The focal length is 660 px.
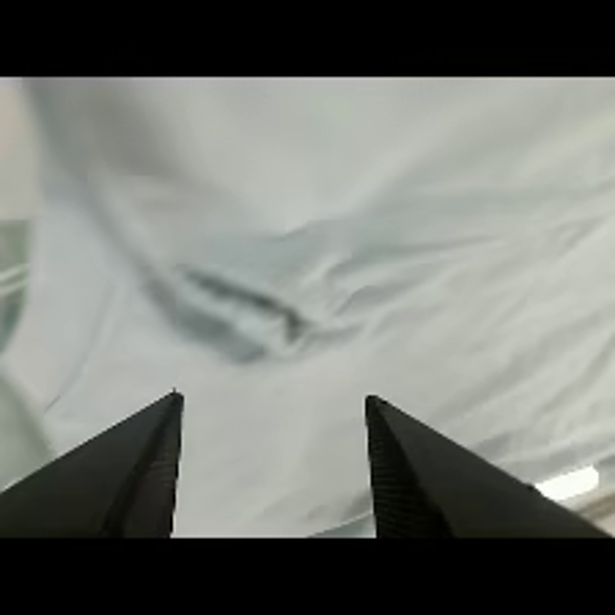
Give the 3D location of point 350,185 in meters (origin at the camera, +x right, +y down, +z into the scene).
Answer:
(0.022, -0.046, 0.228)

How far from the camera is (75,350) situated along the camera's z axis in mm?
216

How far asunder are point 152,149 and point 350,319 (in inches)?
4.58

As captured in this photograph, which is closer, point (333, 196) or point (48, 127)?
point (48, 127)

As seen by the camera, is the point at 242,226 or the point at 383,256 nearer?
the point at 242,226

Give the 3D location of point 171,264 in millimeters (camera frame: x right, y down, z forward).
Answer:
(-37, -17, 213)

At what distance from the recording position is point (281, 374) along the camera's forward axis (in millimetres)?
271

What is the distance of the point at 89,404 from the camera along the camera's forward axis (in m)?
0.233

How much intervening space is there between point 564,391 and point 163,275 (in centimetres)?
28.5

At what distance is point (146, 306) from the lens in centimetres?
21.9

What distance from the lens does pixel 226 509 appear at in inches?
12.20

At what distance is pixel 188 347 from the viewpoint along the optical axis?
0.783 ft

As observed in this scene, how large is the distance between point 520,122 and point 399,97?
0.198ft

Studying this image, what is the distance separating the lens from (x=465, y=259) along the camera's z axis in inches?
11.06

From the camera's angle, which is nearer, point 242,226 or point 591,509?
point 242,226

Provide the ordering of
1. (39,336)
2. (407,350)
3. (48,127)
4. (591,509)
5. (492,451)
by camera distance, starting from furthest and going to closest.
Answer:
(591,509), (492,451), (407,350), (39,336), (48,127)

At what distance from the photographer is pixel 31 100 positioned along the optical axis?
16.3 cm

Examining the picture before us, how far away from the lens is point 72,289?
0.663 ft

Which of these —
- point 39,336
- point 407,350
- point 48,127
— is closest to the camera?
point 48,127

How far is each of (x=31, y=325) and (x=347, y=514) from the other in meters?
0.227

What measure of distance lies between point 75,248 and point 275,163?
67 millimetres

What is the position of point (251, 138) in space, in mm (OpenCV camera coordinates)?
(-11, -54, 199)

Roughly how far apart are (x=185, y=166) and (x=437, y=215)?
0.109m
